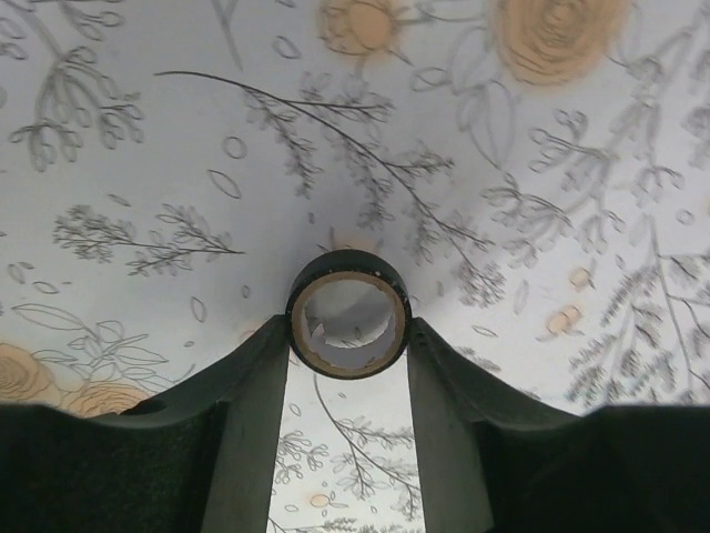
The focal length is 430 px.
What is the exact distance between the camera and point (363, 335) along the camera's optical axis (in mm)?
159

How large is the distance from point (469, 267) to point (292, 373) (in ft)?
0.251

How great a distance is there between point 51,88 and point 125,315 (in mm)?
71

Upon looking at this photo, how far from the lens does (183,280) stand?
14.0cm

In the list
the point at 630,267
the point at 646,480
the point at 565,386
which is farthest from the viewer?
the point at 565,386

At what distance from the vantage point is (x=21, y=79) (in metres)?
0.110

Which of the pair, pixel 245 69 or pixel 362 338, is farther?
pixel 362 338

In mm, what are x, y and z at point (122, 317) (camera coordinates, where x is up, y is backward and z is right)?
(-15, -144, -79)

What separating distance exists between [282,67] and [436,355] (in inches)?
3.39

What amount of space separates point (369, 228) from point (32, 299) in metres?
0.111

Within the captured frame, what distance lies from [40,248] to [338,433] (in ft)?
0.415

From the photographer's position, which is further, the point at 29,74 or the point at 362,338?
the point at 362,338

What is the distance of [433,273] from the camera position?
0.150 metres

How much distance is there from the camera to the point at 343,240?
0.461 feet

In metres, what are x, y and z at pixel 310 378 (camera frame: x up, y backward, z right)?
(-0.040, -0.165, -0.018)

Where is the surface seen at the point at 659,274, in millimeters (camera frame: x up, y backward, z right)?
(-1, -163, 115)

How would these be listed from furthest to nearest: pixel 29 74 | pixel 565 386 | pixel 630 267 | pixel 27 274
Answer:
pixel 565 386
pixel 630 267
pixel 27 274
pixel 29 74

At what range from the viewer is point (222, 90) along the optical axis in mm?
116

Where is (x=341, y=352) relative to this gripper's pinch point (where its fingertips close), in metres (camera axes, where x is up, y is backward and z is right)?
(-0.009, 0.000, -0.002)

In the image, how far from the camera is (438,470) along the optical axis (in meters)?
0.094

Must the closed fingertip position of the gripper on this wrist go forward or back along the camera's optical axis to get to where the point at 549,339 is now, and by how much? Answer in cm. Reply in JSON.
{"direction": "forward", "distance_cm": 2.1}

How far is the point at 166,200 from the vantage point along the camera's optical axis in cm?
12.8

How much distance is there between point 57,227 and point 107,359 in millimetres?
50

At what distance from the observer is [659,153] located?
14.0 centimetres

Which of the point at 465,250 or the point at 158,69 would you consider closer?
the point at 158,69

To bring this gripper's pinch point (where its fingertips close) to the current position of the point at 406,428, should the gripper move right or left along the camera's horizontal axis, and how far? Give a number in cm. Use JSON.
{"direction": "right", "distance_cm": 2.5}

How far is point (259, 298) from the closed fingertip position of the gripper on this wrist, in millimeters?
31
